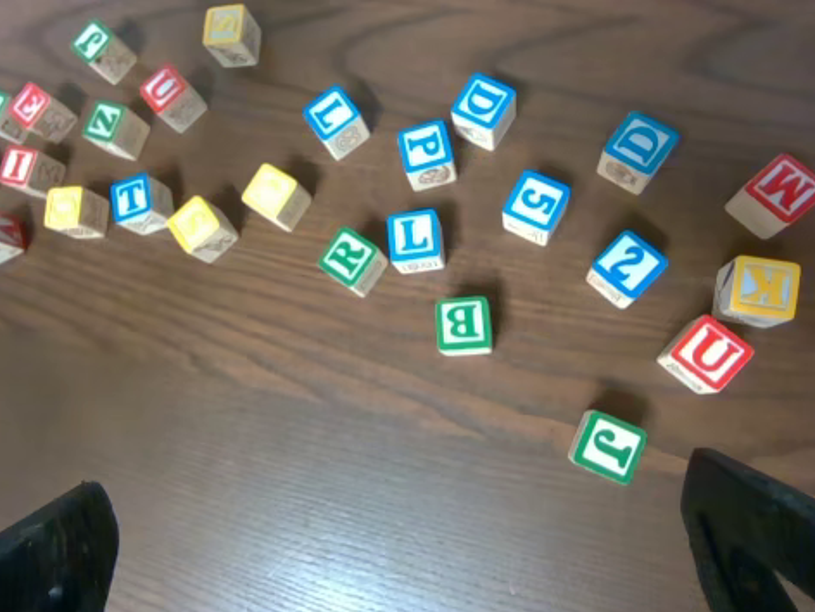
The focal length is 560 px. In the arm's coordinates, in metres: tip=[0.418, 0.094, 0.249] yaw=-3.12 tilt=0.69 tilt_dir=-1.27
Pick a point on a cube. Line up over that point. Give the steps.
Cube: at (644, 140)
Going straight down, the gripper lands at: (474, 463)
Gap right in the picture ≈ 0.104 m
Gap up in the picture ≈ 0.180 m
Picture right, in the arm's axes = (cos(yaw), sin(yaw)) = (cos(-3.12), sin(-3.12)) = (-1.000, -0.022)
Picture up, in the arm's axes = (-sin(yaw), cos(yaw)) = (0.022, -1.000)
Move = gap right × picture right + gap up × picture up = 0.104 × (-1.000, -0.022) + 0.180 × (0.022, -1.000) = (-0.100, -0.182) m
Target = tip + move = (0.418, 0.094) + (-0.100, -0.182) = (0.318, -0.088) m
Distance to move = √((-0.100)² + (-0.182)²) = 0.208 m
Already lined up (within 0.02 m)? 0.208 ≥ 0.02, so no
